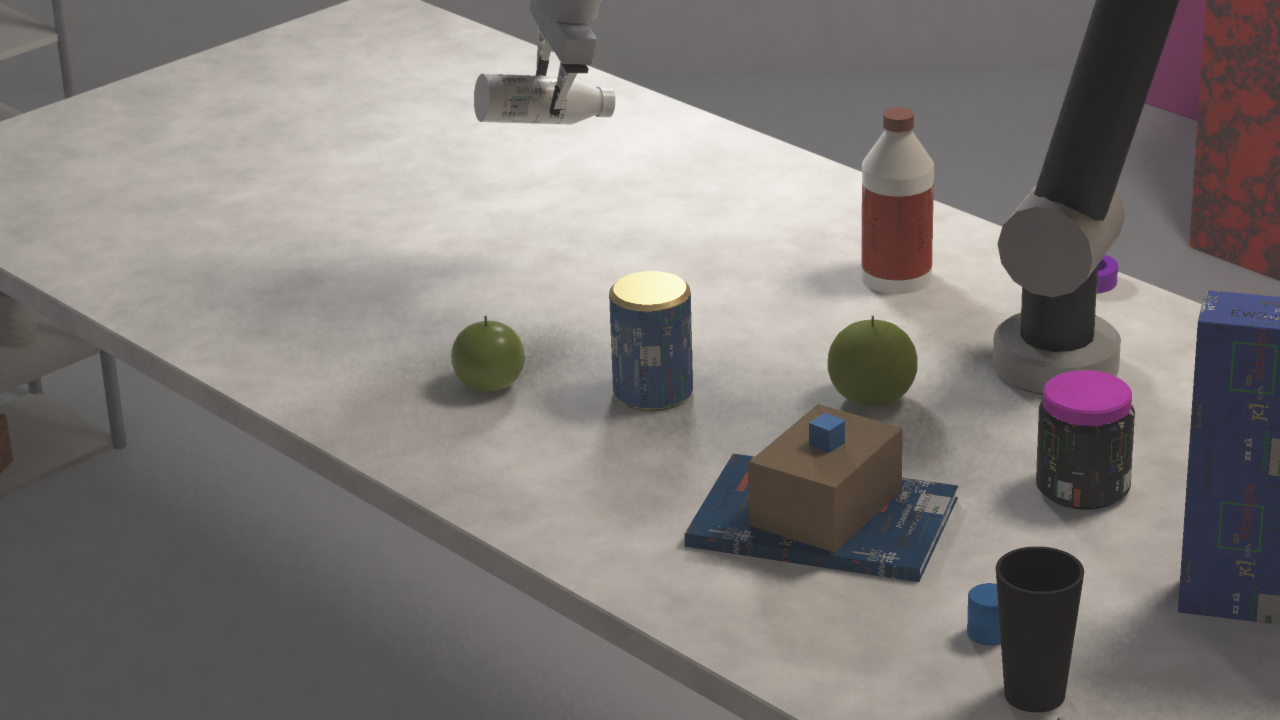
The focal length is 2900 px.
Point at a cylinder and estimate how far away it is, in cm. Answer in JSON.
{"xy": [983, 614], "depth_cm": 228.6}
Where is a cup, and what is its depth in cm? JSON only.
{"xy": [1037, 624], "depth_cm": 217.0}
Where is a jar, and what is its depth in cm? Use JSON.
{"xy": [1085, 439], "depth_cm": 243.5}
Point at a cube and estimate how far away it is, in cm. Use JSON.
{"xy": [827, 432], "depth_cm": 241.4}
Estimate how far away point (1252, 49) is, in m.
4.346
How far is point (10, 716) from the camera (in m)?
3.554
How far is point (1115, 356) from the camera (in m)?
2.657
